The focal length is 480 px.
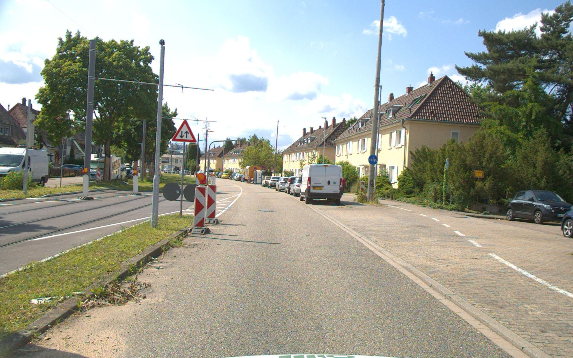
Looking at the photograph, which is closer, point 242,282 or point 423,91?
point 242,282

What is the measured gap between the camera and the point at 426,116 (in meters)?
38.8

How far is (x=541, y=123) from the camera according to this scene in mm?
32348

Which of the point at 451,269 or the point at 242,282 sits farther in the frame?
the point at 451,269

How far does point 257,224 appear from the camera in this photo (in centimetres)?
1548

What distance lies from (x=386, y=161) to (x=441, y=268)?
36.1 metres

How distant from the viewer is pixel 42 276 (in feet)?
21.9

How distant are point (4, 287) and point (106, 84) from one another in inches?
1444

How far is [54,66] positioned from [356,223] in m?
32.7

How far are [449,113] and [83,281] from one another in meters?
37.0

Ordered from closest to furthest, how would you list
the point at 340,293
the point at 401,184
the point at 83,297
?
1. the point at 83,297
2. the point at 340,293
3. the point at 401,184

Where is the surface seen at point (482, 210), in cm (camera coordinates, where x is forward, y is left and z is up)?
(2814, -1115, -189)

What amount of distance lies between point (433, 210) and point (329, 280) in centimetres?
1893

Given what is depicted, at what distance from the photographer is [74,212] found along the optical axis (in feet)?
57.8

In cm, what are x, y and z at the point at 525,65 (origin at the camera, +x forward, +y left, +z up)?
(3458, -1679, 756)

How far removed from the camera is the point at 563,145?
3338cm

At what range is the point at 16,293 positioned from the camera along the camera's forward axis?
5.80m

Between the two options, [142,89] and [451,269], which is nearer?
[451,269]

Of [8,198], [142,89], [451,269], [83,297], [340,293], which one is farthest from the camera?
[142,89]

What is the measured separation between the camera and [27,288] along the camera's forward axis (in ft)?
19.8

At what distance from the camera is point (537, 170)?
27951 mm

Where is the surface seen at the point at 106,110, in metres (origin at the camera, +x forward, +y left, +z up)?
(40.63, 15.56, 5.30)

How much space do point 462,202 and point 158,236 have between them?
64.9 ft
